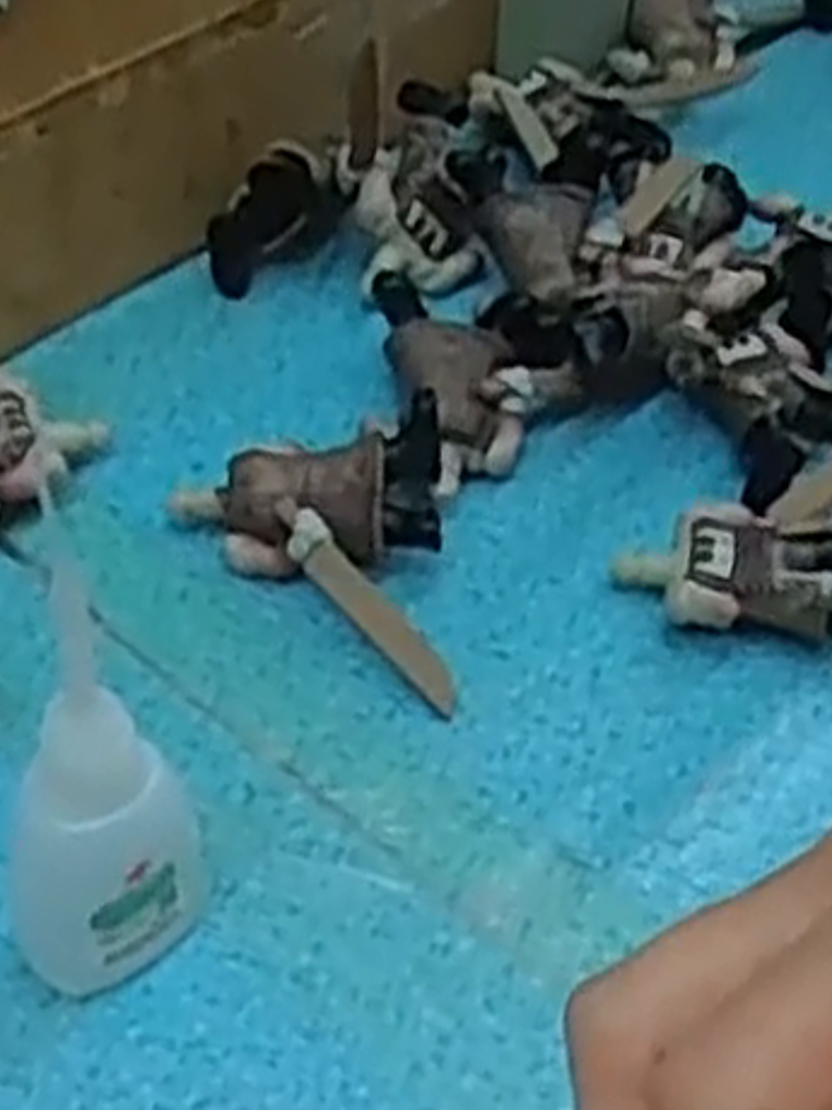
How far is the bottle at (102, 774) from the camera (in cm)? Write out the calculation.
Edge pixels: (57, 527), (57, 996)
True size ≈ 7.7 cm
Apparent size = 996 − 527 = 469 px
Focal length ≈ 1820 px
Distance = focal length × true size ÷ apparent size = 1820 × 7.7 ÷ 469 = 29.9 cm
